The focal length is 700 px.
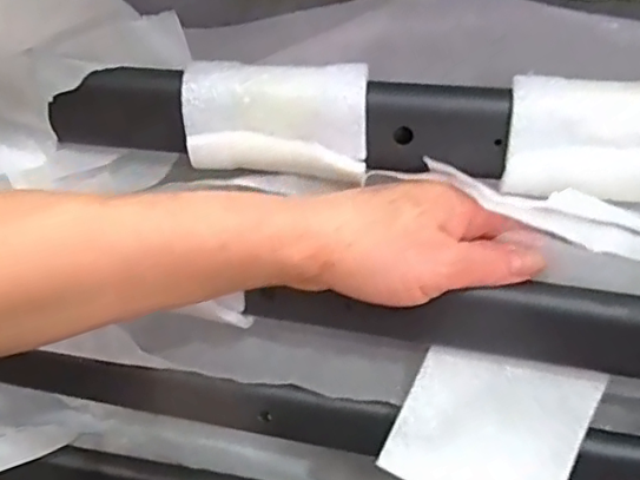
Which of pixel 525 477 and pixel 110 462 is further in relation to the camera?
pixel 110 462

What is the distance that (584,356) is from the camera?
322 millimetres

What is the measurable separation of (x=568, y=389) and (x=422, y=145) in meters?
0.14

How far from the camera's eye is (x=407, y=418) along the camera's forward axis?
0.34 metres

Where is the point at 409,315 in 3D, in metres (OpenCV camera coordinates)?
(0.042, 0.036, 0.336)

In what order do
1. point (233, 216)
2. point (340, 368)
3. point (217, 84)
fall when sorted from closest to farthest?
point (233, 216) → point (217, 84) → point (340, 368)

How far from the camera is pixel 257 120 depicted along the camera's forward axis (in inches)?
12.36

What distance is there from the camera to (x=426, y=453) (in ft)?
1.11

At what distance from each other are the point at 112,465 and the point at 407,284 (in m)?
0.25

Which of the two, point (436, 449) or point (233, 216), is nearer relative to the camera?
point (233, 216)

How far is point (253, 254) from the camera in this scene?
27.6 centimetres

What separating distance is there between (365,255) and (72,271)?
0.11m

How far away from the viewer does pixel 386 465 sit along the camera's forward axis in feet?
1.10

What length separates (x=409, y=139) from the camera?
1.026 feet

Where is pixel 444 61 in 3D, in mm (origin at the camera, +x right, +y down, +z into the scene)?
(60, -86, 349)

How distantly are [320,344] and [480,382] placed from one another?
0.09m

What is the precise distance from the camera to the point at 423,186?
1.005 feet

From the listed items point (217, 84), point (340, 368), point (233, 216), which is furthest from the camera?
point (340, 368)

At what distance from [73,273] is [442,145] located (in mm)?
164

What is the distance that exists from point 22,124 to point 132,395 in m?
0.17

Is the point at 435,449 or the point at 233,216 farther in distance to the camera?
the point at 435,449

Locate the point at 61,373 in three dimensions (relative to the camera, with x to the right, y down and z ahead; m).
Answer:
(-0.154, 0.080, 0.408)

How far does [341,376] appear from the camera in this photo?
1.210ft
